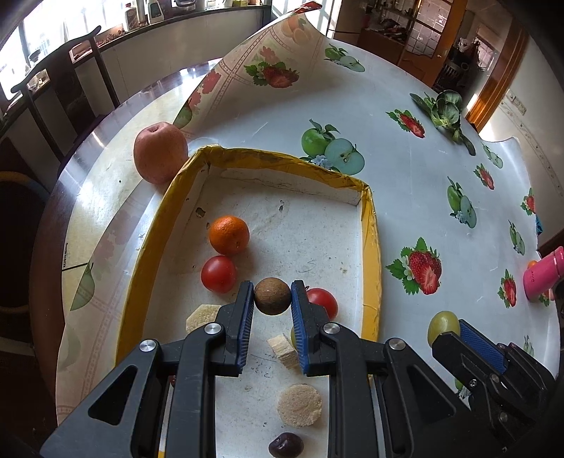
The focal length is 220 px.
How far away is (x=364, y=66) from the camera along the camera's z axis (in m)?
0.336

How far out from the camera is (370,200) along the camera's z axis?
0.203 meters

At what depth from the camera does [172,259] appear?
0.192 meters

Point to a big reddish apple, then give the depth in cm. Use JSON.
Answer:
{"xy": [160, 153], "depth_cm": 20.4}

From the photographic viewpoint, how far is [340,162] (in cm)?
26.9

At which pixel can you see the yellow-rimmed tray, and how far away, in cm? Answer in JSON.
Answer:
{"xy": [373, 247], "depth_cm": 18.5}

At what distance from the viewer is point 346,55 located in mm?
333

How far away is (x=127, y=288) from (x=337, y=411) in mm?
219

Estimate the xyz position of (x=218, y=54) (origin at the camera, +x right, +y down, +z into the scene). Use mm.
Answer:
(-343, -1164, 1044)

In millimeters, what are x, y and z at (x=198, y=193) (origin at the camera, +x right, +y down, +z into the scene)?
(-78, -41, 224)

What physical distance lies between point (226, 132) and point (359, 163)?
188 millimetres

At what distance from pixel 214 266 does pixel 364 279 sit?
0.443ft

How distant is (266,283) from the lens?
0.378 feet

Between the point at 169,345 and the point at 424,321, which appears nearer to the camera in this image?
the point at 169,345

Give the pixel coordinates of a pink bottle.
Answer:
(545, 273)

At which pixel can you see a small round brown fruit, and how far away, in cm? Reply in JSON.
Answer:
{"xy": [272, 296], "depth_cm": 11.1}

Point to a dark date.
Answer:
[286, 445]

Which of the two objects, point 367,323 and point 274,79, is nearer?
point 367,323

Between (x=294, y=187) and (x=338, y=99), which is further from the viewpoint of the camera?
(x=338, y=99)

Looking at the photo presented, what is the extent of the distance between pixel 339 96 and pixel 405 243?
25.5 cm

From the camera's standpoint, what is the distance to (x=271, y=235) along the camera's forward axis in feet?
0.711

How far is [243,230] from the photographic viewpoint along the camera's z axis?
0.611ft

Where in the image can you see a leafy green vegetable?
(446, 109)
